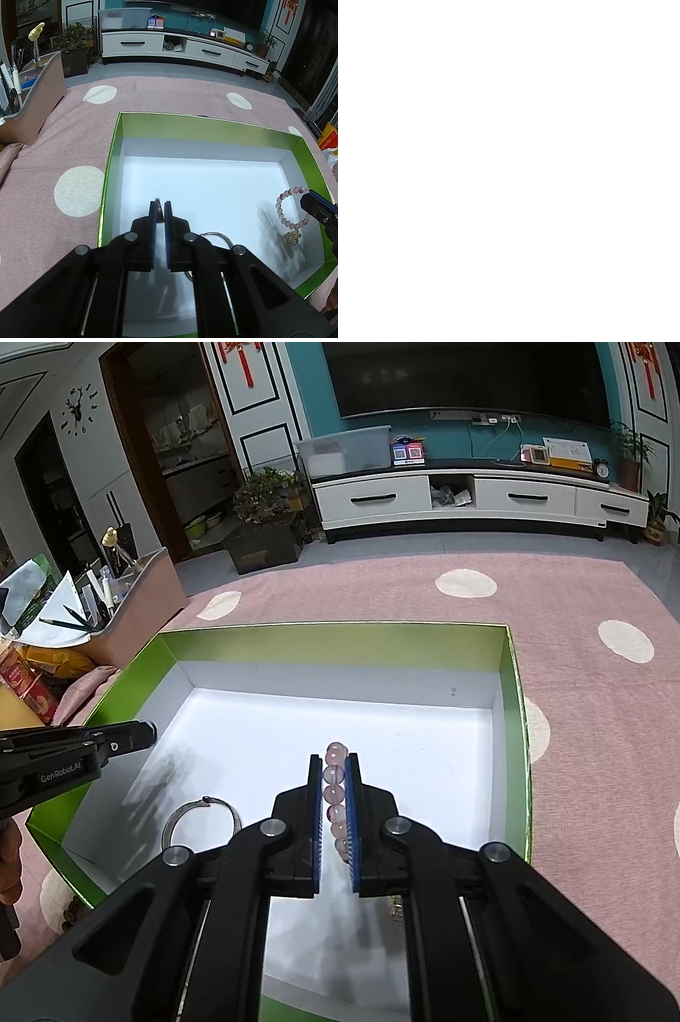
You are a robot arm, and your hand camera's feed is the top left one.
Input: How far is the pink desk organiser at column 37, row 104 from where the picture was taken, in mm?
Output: I'd say 178 millimeters.
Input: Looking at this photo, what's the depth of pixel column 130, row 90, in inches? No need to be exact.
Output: The camera is 11 inches from pixel column 130, row 90.
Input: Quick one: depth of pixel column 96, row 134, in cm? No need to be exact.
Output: It's roughly 22 centimeters from the lens.
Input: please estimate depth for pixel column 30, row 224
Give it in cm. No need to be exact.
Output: Close to 13 centimeters.
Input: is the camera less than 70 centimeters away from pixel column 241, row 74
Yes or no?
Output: No.
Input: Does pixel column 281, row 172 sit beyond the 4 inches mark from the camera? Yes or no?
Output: Yes.
